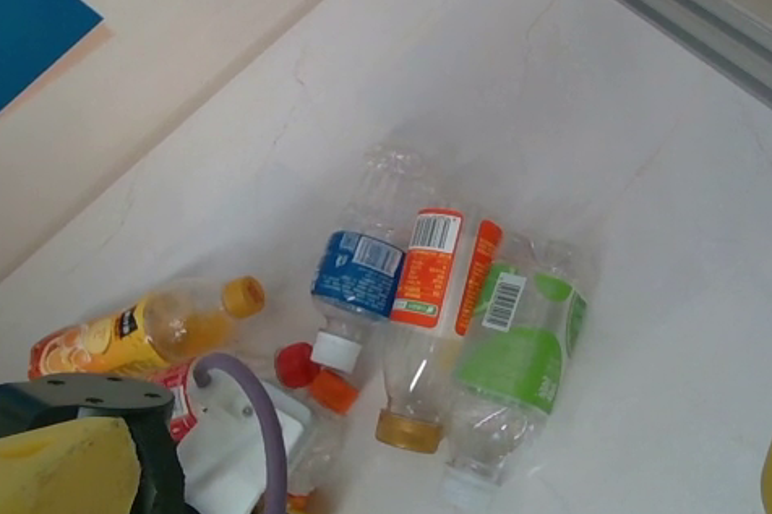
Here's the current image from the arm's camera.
Question: Which way must the camera pan, right or left, for the green-label bottle at pixel x=527, y=346 to leave the frame without ever passing the middle?
Answer: left

Question: Taking x to grow rightward, would the offset dx = x_centre - x_object for the green-label bottle at pixel x=527, y=346 be negative or positive?
Answer: negative

